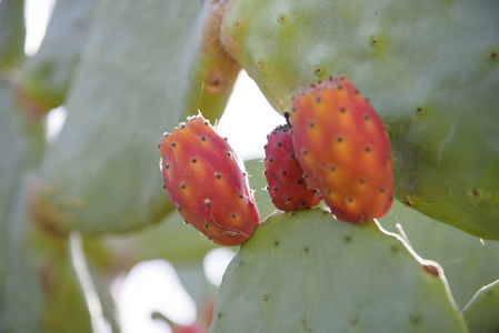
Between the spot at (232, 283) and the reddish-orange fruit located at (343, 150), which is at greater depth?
It would be the spot at (232, 283).

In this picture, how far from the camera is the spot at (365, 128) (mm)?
Around 512 millimeters.

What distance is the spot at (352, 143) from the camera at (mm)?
The camera is 512 millimeters from the spot at (352, 143).

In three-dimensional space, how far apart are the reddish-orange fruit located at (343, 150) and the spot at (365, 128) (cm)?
The distance is about 1.5 centimeters.

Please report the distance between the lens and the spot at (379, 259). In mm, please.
Somewhere near 534 millimeters.

